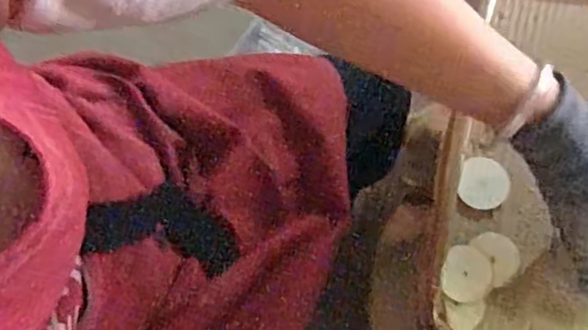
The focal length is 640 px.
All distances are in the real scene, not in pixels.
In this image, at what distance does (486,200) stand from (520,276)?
63 millimetres

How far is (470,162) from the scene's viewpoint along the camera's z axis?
522 mm

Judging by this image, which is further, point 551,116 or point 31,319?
point 551,116

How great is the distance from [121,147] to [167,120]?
0.170 feet

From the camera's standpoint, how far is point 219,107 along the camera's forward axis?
58.7 centimetres

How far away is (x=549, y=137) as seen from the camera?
388 millimetres

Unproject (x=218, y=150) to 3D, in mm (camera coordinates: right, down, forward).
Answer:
(-68, -13, 572)

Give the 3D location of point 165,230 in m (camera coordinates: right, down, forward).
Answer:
(-0.104, 0.054, 0.522)

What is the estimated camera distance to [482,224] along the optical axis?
50.3cm

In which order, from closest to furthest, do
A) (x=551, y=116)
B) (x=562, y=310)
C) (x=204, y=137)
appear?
1. (x=551, y=116)
2. (x=562, y=310)
3. (x=204, y=137)

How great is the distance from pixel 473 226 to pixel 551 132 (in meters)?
0.137

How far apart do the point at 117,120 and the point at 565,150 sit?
14.80 inches

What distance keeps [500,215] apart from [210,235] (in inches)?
9.26

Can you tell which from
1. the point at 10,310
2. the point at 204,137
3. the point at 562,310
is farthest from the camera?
the point at 204,137

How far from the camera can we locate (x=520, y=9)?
565 millimetres

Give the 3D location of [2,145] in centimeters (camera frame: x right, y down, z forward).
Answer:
(-12.1, -0.8, 26.6)

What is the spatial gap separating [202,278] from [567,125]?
0.299m

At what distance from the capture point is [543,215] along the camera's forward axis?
0.508m

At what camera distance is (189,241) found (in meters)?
0.525

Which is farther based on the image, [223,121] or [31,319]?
[223,121]

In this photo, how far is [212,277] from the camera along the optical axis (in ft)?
1.710

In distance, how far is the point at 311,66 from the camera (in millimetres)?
648

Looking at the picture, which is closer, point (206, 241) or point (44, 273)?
point (44, 273)
